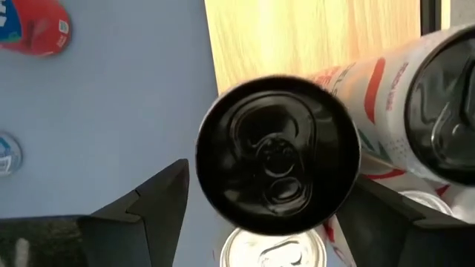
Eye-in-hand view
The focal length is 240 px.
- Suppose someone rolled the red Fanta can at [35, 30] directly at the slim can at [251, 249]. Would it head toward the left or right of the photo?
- right
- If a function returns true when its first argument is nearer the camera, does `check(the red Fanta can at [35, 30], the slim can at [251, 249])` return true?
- no
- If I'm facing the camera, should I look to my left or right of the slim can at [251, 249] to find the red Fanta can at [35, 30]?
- right
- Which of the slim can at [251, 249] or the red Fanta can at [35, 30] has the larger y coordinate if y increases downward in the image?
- the slim can
